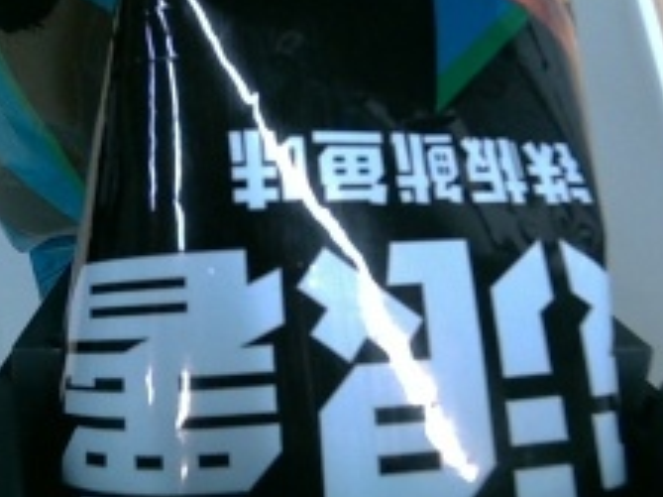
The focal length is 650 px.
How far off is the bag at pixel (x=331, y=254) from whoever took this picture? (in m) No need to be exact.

0.06m

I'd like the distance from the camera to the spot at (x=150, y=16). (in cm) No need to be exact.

6cm

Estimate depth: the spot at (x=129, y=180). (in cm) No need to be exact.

6cm

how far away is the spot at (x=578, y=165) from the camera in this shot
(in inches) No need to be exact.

3in

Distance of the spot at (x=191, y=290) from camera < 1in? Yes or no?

no

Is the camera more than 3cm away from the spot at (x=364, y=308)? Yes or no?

yes

